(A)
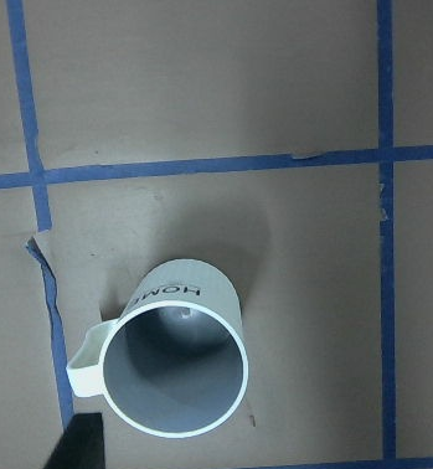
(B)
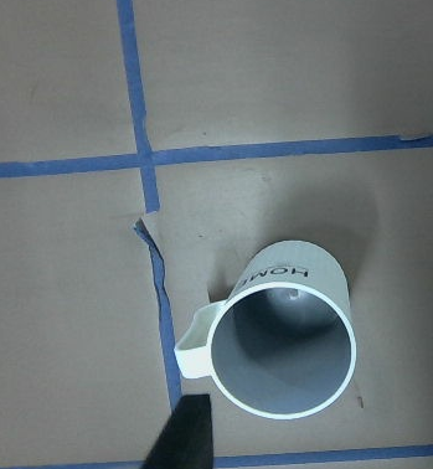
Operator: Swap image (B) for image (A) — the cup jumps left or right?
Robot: left
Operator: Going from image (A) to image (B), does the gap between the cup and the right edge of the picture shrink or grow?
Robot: shrink
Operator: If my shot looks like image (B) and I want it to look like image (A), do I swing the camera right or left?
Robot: right
